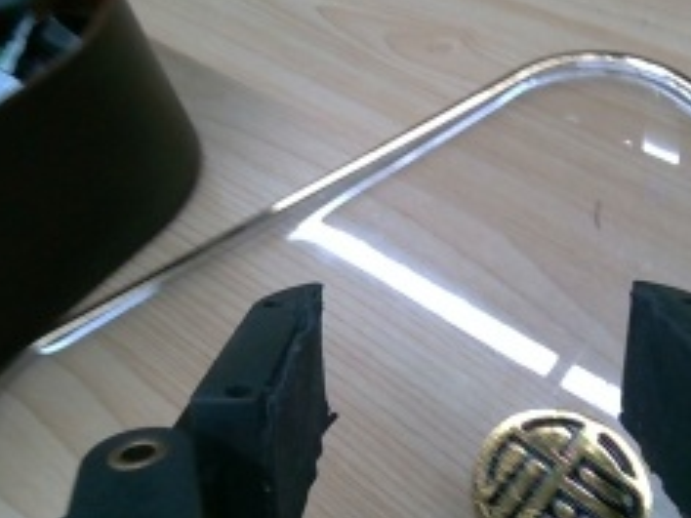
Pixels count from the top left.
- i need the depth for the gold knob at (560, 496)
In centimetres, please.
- Around 14 centimetres.
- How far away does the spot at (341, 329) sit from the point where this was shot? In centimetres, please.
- Around 18 centimetres.
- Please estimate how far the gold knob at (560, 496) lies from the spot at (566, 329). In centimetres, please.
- Around 5 centimetres.
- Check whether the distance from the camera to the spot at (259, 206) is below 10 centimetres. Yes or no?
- No.
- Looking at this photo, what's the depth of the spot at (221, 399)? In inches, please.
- Around 3 inches.
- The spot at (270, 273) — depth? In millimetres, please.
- Around 197 millimetres.
